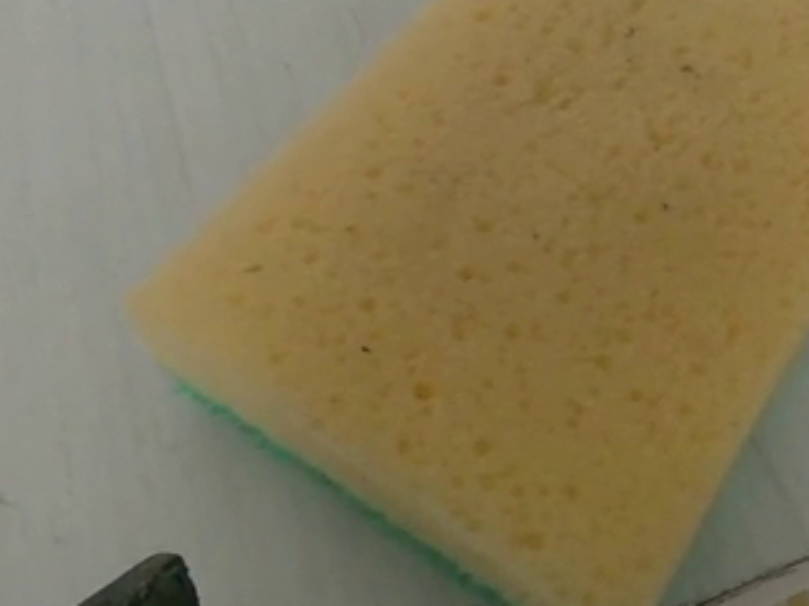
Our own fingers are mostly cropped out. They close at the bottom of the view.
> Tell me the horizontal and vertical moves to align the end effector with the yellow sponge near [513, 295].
left: 0.5 cm and up: 1.8 cm
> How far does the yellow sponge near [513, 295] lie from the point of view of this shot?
approx. 11.4 cm
